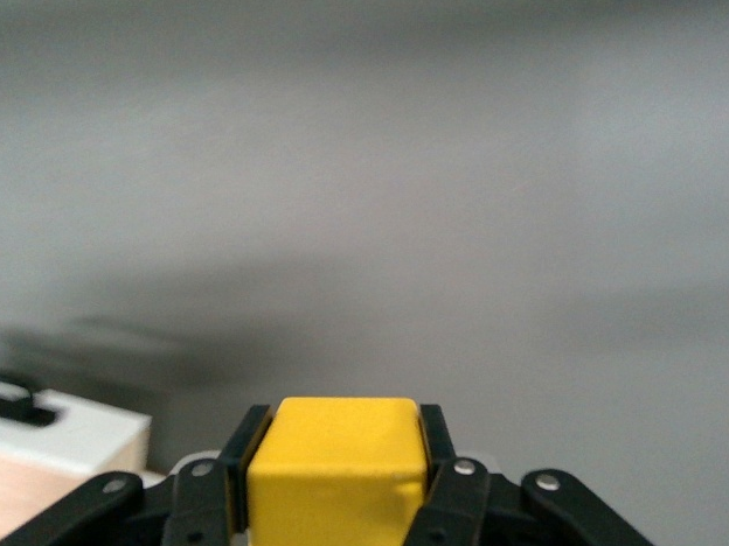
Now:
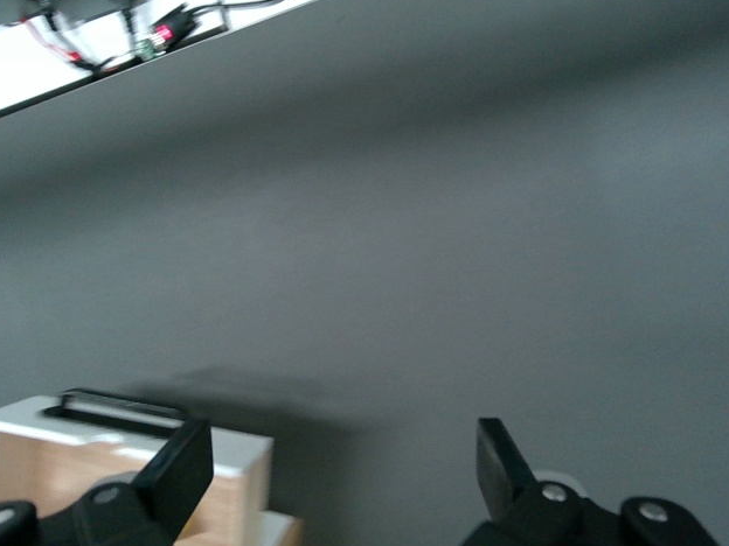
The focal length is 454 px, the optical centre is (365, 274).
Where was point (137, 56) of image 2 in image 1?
out of view
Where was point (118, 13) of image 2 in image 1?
out of view
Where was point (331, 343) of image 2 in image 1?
[242, 304]
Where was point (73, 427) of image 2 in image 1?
out of view
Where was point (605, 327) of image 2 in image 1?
[558, 321]
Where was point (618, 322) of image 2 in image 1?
[573, 317]
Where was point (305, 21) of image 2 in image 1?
out of view
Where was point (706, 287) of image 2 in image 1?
[676, 290]
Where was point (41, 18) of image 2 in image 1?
out of view
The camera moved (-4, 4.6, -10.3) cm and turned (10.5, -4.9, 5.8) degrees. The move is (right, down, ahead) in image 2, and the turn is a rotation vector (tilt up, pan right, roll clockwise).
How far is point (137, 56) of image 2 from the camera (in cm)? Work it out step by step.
In image 1: out of view, so can't triangulate
Estimated depth ≈ 60.2 cm
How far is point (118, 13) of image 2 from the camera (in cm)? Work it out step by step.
In image 1: out of view, so can't triangulate
Estimated depth ≈ 59.8 cm
